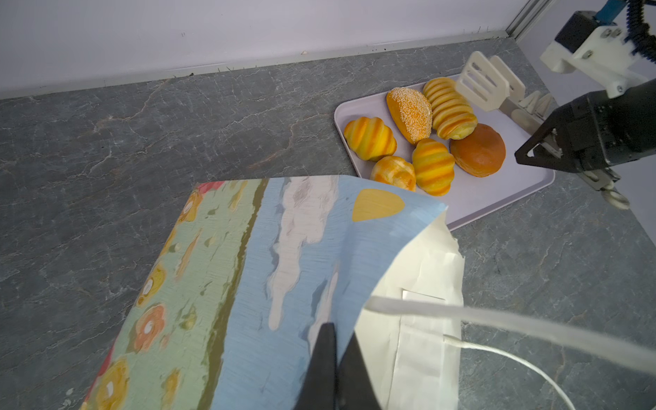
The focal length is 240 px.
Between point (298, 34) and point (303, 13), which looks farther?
point (298, 34)

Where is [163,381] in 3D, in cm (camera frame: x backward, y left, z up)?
(-13.9, 9.5, -9.5)

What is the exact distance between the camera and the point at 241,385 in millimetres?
111

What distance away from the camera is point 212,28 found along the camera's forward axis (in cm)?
40.4

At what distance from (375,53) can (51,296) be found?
637 millimetres

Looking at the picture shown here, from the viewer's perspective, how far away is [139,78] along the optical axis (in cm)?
41.0

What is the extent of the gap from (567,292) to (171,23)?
771mm

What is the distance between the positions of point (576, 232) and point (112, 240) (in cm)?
76.2

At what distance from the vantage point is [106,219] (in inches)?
13.11

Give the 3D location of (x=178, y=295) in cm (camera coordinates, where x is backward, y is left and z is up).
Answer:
(-17.5, 10.9, -6.2)

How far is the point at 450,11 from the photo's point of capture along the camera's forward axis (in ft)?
1.712

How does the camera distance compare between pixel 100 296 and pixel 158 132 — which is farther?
pixel 158 132

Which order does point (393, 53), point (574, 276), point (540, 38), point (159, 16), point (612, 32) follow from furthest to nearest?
point (540, 38) > point (393, 53) > point (574, 276) > point (159, 16) > point (612, 32)

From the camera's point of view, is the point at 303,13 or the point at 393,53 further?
the point at 393,53

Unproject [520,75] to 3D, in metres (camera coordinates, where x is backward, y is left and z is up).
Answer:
(-0.551, -0.459, 0.289)

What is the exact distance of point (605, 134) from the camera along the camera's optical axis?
212 millimetres

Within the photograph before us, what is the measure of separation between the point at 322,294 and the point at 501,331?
1.264ft

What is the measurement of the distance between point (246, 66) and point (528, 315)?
0.628 m

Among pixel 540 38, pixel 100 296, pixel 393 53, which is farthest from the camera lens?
pixel 540 38

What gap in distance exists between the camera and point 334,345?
8.1 cm

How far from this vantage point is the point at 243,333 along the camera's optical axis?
128mm

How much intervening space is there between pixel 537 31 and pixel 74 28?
943 mm

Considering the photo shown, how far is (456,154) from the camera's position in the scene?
0.422 metres
